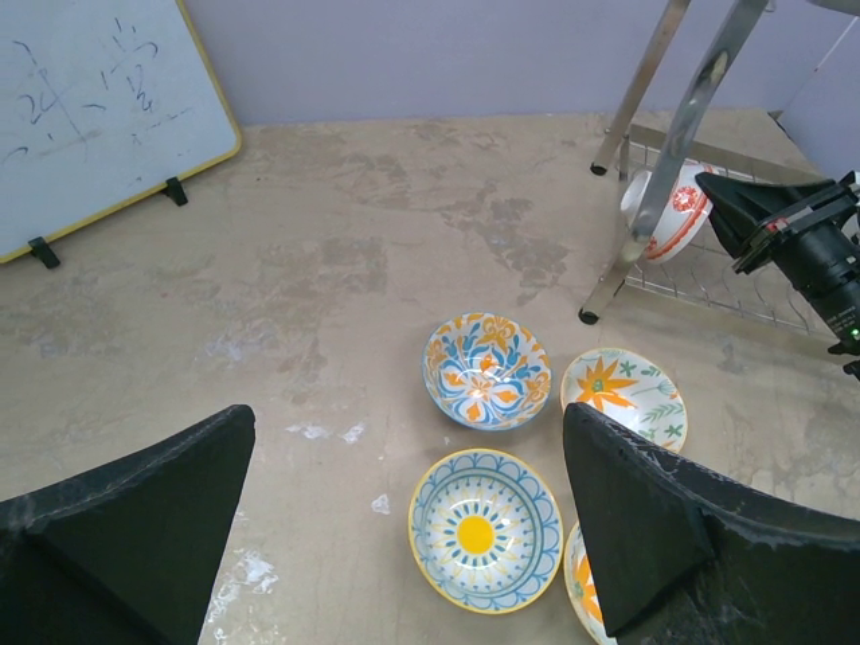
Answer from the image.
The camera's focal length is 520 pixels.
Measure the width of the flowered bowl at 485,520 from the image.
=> roughly 4.7 in
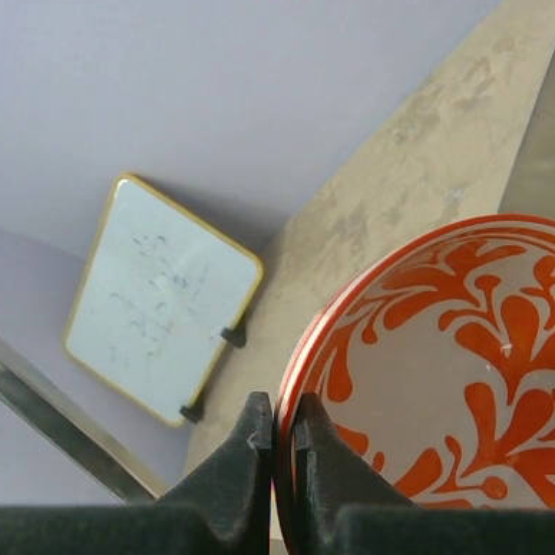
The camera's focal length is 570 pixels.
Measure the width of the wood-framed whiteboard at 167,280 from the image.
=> roughly 8.2 in
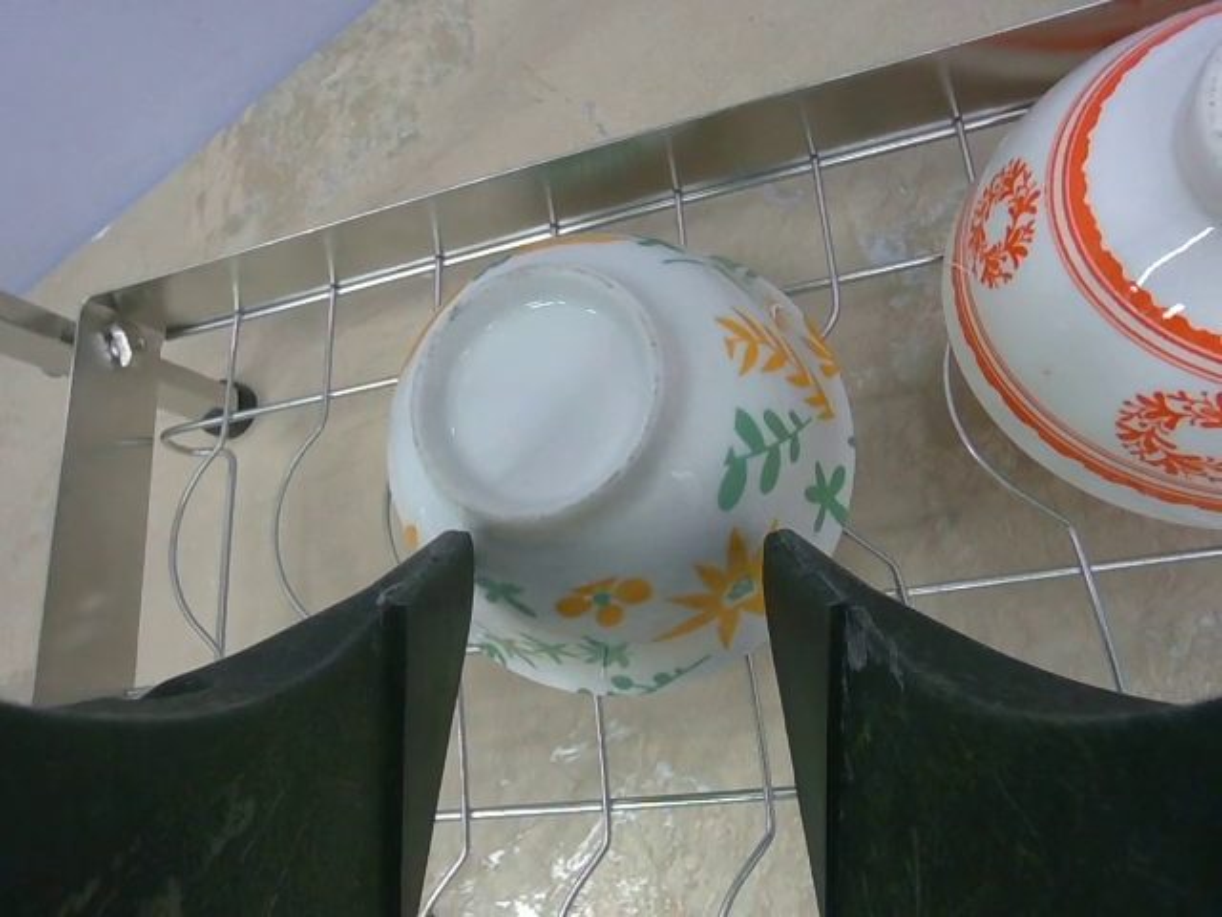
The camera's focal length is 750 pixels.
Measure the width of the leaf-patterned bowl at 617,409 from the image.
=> roughly 4.0 in
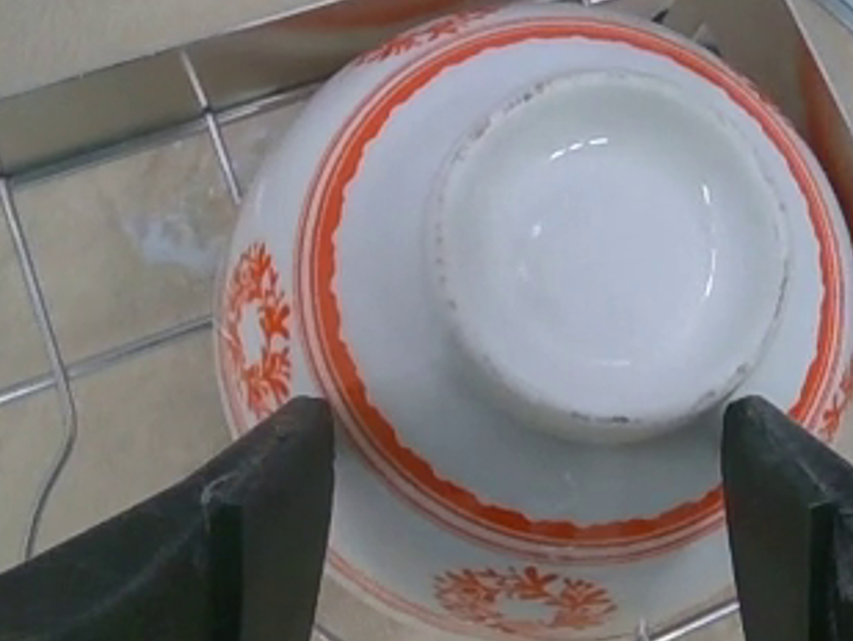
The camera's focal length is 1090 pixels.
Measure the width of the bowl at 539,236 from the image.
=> roughly 3.2 in
